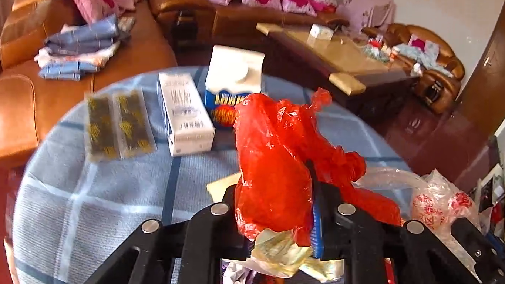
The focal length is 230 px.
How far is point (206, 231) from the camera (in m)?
0.064
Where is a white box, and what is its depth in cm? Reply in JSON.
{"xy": [188, 124], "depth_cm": 25.6}
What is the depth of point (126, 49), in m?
0.792
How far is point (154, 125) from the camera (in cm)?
28.0
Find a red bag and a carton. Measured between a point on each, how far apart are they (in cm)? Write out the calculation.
Red bag: pixel (278, 136), depth ~ 11.1 cm
Carton: pixel (233, 78), depth ~ 28.2 cm
Offset in the image plane ~ 7.9 cm
Depth offset = 28.2 - 11.1 = 17.1 cm
Distance = sqrt(offset in the image plane**2 + depth offset**2) = sqrt(7.9**2 + 17.1**2) = 18.8 cm
